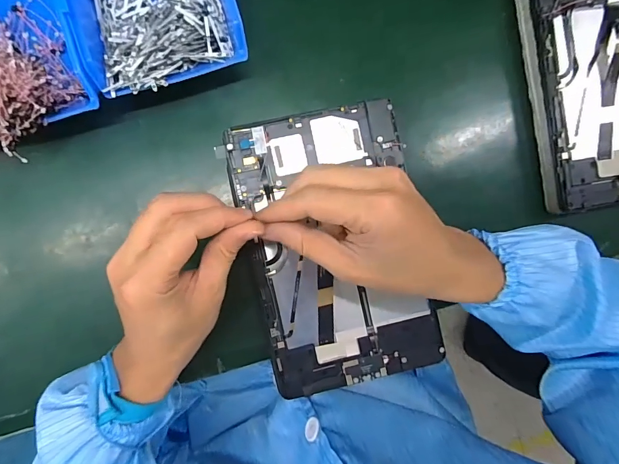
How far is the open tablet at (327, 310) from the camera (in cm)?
32.7
